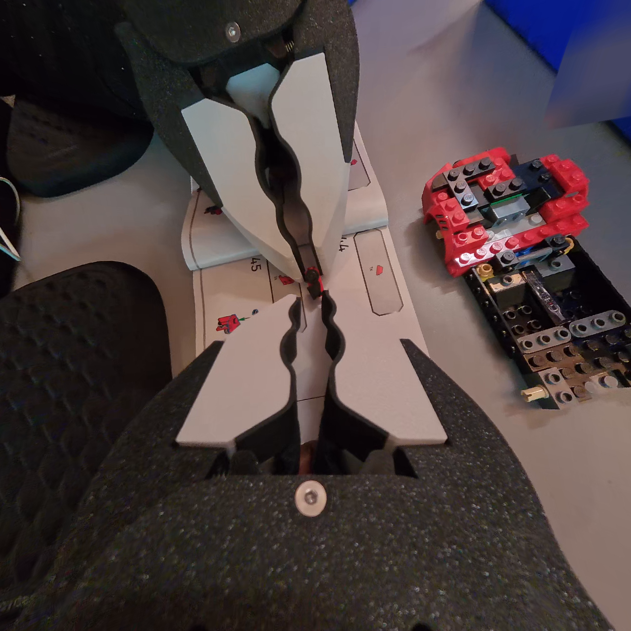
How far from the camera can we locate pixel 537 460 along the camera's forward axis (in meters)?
0.12

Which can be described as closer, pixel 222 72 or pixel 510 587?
pixel 510 587

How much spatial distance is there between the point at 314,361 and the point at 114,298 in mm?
126

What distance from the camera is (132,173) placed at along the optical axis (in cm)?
21.5

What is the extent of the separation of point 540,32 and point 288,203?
0.20m

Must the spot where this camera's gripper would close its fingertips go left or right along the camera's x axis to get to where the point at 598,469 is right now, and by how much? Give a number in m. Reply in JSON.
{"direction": "right", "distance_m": 0.121}

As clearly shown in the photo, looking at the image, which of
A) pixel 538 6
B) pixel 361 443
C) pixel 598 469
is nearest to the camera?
pixel 361 443

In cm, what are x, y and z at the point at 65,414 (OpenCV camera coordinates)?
(-13.0, 5.2, 13.8)

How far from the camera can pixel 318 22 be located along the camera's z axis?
10.3cm

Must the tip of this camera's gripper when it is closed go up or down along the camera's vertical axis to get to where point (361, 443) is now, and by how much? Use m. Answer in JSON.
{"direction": "down", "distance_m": 0.043}

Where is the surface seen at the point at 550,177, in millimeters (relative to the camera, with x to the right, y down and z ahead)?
(115, -67, 129)

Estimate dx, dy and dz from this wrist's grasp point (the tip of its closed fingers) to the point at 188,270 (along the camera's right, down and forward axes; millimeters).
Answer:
(-84, -20, 33)

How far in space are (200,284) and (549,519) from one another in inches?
8.22

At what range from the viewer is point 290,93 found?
0.11 m

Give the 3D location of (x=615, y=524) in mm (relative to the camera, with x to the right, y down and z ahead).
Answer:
(120, 84, 106)

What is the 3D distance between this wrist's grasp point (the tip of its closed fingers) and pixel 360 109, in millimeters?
156

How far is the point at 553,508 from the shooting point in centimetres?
11.0

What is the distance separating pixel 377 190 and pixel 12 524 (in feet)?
0.82

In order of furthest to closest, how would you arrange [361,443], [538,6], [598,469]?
[538,6]
[598,469]
[361,443]

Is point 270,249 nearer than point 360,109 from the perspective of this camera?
Yes

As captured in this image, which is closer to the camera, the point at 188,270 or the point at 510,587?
the point at 510,587

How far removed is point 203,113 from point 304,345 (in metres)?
0.12

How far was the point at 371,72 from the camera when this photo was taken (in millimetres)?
206

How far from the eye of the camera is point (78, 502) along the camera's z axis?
0.12 meters

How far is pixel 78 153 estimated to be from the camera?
0.21 metres

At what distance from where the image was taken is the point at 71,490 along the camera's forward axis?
0.12m
